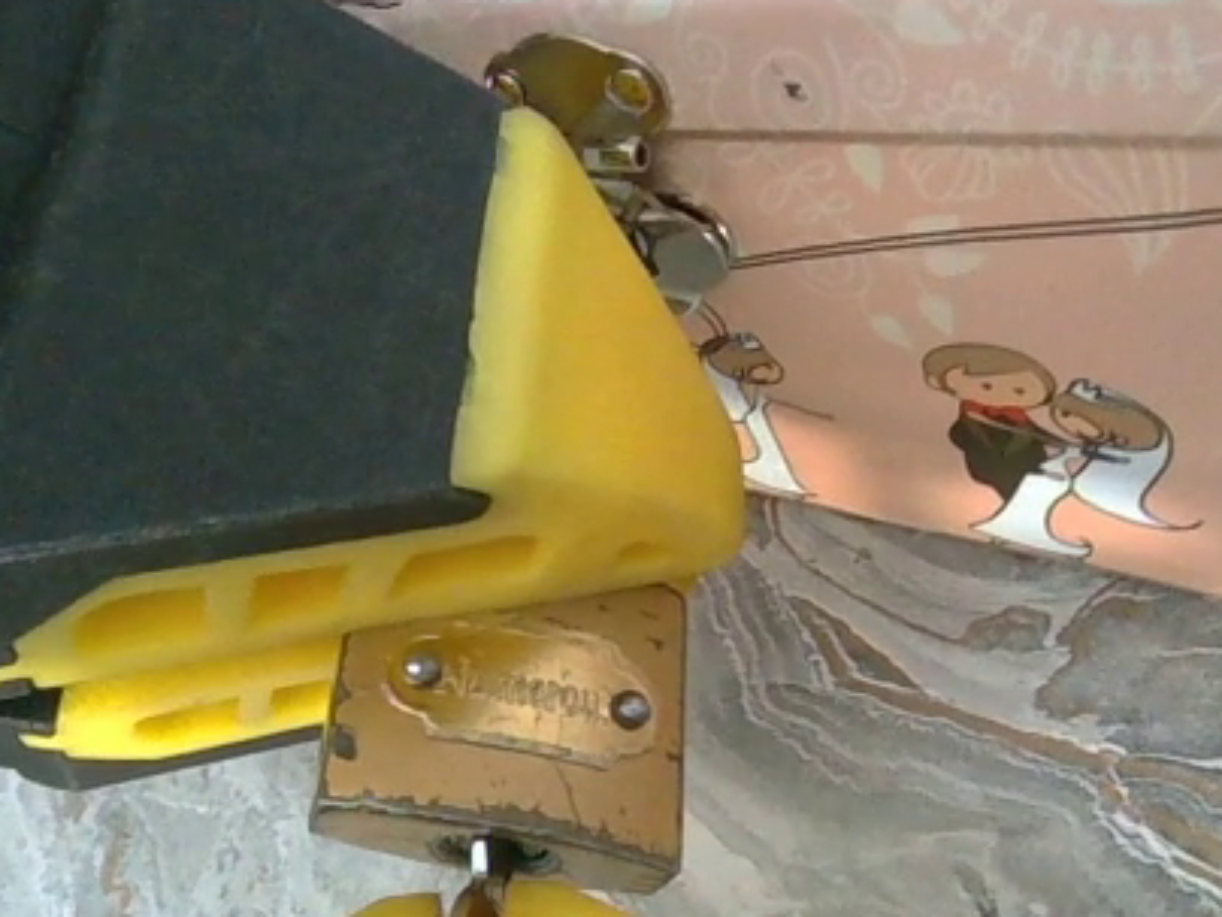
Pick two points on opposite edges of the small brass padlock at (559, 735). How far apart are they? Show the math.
True size ≈ 2.9 cm
Opposite edges: (328, 726), (685, 741)
Size in the image = √((685 - 328)² + (741 - 726)²) = 357 px
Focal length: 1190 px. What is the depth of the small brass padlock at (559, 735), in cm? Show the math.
Distance from the camera = focal length · true size / size in the image = 1190 · 2.9 / 357 = 9.7 cm
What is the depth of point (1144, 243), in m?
0.100
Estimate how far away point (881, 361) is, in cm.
12.8
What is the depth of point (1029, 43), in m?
0.091
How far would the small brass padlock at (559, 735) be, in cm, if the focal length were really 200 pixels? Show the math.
Distance from the camera = focal length · true size / size in the image = 200 · 2.9 / 357 = 1.6 cm
